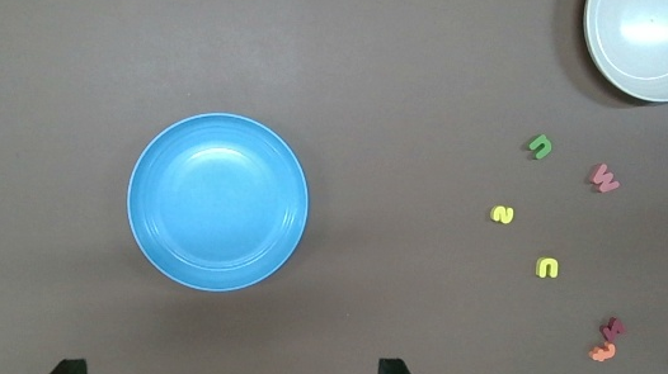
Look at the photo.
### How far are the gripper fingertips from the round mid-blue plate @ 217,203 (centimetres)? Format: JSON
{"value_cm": 39.9}

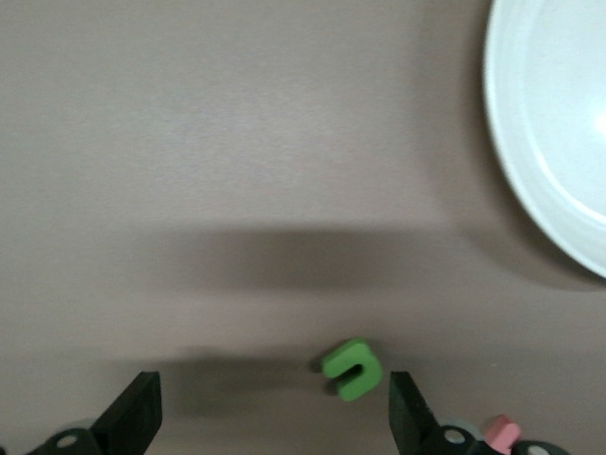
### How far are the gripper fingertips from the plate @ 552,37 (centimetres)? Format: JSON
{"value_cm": 19.3}

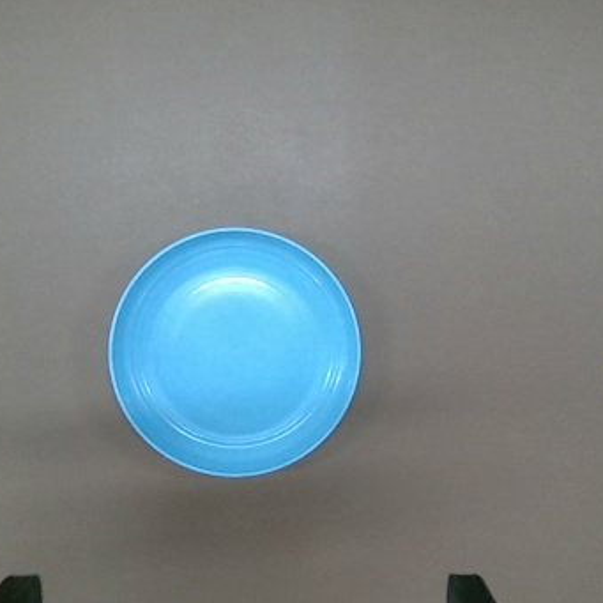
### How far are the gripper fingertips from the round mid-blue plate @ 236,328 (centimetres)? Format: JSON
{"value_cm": 39.7}

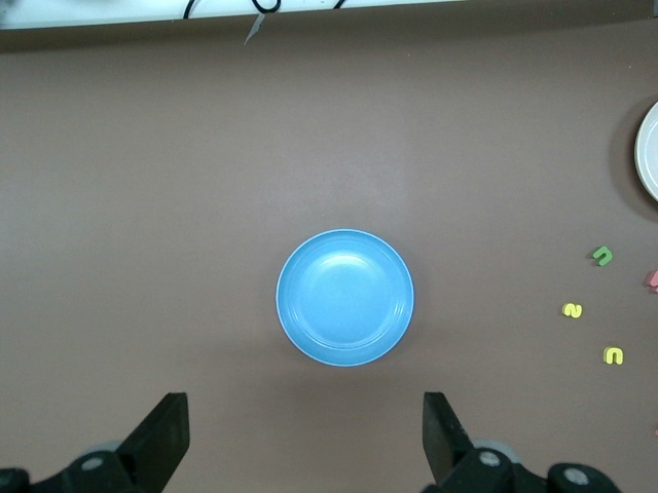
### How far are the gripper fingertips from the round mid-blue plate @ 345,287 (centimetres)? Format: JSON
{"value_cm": 42.6}

